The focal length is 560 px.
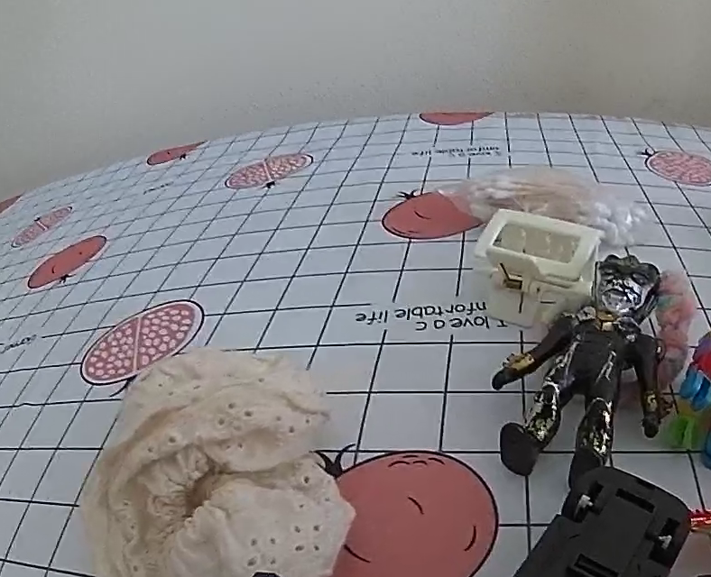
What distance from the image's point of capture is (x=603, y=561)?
0.357 feet

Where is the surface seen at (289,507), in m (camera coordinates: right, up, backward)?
(-0.019, -0.057, -0.139)

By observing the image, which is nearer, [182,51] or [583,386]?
[583,386]

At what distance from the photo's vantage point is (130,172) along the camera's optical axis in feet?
1.833

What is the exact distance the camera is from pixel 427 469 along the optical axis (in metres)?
0.175

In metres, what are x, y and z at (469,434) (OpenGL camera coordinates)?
(0.039, -0.050, -0.184)

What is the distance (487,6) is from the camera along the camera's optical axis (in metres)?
0.496

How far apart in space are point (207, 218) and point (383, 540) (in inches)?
11.51

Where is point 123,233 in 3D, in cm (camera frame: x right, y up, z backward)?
(-18.6, 5.3, -41.6)

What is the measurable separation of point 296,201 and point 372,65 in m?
0.249

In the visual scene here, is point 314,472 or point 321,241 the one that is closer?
point 314,472

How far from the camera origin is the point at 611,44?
1.579 feet

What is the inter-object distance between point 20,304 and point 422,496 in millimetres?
346

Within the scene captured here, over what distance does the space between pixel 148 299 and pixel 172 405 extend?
0.562ft

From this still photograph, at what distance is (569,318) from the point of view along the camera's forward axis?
0.192m

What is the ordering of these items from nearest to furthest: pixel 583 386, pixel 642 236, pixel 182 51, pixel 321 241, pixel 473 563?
1. pixel 473 563
2. pixel 583 386
3. pixel 642 236
4. pixel 321 241
5. pixel 182 51

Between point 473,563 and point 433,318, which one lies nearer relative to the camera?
point 473,563

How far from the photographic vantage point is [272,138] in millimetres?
529

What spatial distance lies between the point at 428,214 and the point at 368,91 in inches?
11.50

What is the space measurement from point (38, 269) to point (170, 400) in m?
0.333

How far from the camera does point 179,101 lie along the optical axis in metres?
0.616

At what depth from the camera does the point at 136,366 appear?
25.9 cm

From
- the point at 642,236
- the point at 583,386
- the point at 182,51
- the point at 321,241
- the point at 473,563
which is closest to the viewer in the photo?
the point at 473,563
